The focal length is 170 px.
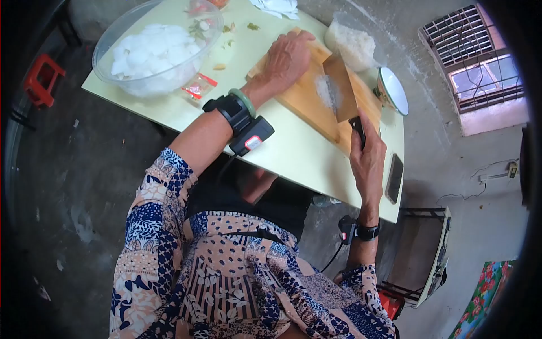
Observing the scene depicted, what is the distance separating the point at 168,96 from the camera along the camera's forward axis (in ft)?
0.859

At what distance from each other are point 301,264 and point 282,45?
44.3 centimetres

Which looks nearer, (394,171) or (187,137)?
(187,137)

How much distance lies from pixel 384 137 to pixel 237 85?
0.489m

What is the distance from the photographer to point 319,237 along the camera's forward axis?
117.6cm

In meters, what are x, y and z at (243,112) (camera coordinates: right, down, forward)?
(-0.039, -0.081, 0.256)

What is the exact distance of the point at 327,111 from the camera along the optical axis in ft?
1.219

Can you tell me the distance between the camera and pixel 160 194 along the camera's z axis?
0.190m

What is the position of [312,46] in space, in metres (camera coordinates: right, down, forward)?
(0.120, -0.331, 0.387)

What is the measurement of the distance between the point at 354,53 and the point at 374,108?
0.183 metres

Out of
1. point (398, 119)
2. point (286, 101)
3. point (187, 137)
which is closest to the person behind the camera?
point (187, 137)

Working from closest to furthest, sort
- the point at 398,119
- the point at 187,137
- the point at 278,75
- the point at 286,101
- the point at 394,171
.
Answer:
1. the point at 187,137
2. the point at 278,75
3. the point at 286,101
4. the point at 394,171
5. the point at 398,119

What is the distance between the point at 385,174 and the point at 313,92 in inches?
13.65

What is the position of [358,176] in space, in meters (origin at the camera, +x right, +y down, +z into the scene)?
(0.161, 0.019, 0.284)

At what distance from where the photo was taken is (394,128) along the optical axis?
526mm

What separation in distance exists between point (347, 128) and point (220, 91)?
295mm

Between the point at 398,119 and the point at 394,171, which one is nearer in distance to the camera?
the point at 394,171

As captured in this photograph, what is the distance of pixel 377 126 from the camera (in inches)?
17.87

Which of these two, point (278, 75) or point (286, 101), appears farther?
point (286, 101)

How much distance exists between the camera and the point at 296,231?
0.472 meters

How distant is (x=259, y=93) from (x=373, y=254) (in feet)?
1.382

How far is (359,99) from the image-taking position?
0.428 metres

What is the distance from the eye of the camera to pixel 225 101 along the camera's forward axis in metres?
0.244
